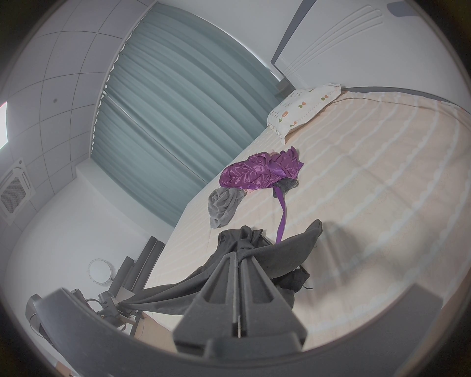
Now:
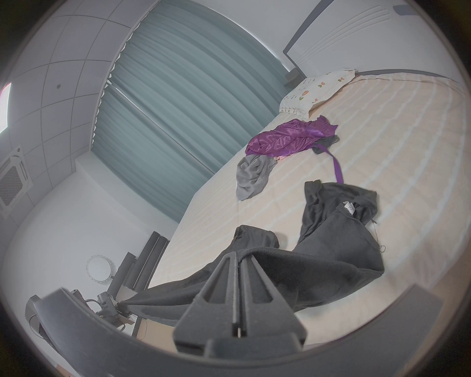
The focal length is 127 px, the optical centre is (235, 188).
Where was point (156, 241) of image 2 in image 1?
[154, 246]
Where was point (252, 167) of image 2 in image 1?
[220, 201]
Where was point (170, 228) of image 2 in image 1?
[167, 233]
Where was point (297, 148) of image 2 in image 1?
[262, 184]
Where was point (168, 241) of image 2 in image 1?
[164, 245]
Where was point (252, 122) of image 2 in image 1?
[242, 134]
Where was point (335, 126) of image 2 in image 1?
[301, 164]
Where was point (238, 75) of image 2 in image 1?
[227, 87]
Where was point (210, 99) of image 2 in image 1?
[201, 111]
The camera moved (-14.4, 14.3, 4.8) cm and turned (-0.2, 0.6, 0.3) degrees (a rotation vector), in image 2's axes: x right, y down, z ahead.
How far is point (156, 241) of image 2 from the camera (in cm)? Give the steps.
Match in image 1: (154, 246)
Lens distortion: too large to triangulate
Depth by eye ≈ 218.4 cm
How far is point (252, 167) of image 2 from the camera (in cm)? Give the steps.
Match in image 1: (220, 201)
Lens distortion: small
With the camera's turn undone = (220, 201) rotated by (0.2, -0.6, -0.3) degrees = (219, 201)
Shift in y = 201 - 167 = 34 px
Pixels from centre = 201 - 188 = 13 px
Depth = (focal length * move down - pixels from centre * move ahead) / shift = (127 * 14.3 - 13 * 4.8) / 34 = (1816.1 - 62.4) / 34 = 1753.7 / 34 = 51.6 cm
